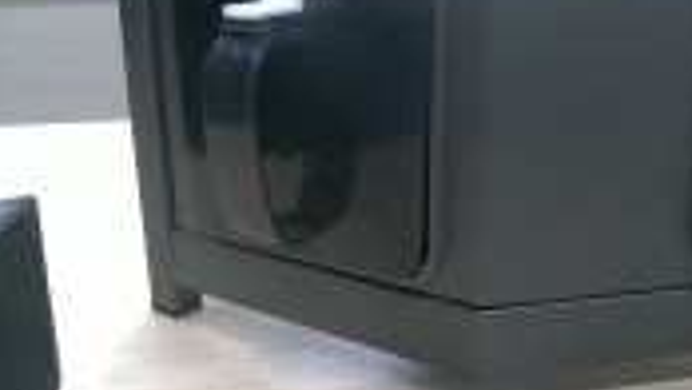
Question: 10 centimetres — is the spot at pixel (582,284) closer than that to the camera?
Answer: no

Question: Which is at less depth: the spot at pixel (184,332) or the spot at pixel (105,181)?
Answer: spot at pixel (184,332)

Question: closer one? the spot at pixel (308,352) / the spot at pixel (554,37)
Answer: spot at pixel (554,37)

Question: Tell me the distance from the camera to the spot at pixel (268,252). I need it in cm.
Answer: 24.8

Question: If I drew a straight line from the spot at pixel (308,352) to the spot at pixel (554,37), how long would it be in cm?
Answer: 12.0

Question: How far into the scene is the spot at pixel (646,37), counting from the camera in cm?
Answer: 19.8

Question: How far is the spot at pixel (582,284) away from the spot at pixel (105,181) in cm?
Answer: 26.6

